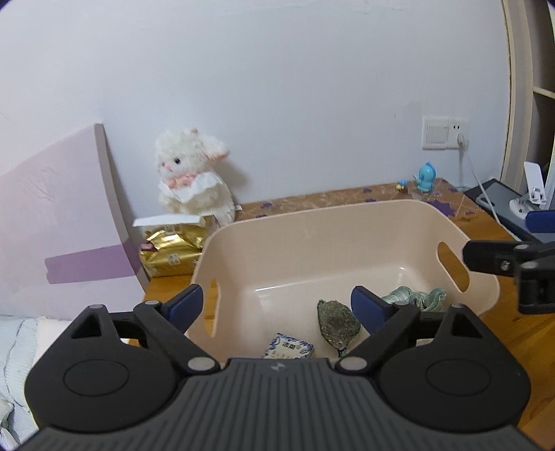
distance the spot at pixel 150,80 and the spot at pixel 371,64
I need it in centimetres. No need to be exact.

Roughly 50 centimetres

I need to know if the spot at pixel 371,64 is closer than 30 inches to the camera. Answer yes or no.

Yes

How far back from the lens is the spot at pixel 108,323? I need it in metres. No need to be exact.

Roughly 0.07 metres

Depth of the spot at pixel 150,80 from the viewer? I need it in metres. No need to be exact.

Roughly 0.45 metres

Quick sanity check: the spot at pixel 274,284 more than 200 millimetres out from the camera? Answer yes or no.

Yes

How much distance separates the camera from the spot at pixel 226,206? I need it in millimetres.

Roughly 534 millimetres

